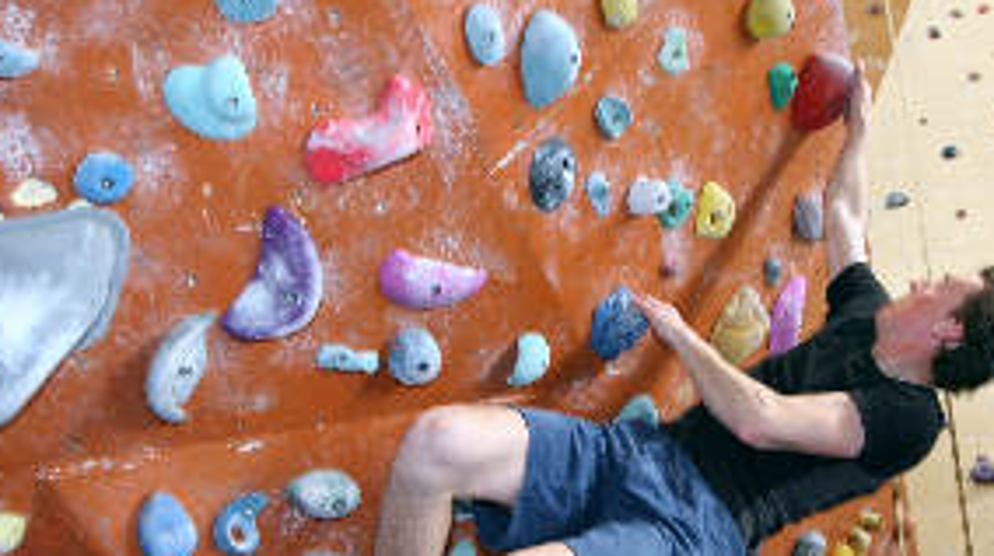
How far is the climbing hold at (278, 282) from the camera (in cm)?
130.8
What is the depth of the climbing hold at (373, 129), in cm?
134.2
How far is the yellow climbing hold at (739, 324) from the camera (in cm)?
206.8
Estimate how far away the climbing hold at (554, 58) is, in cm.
151.7
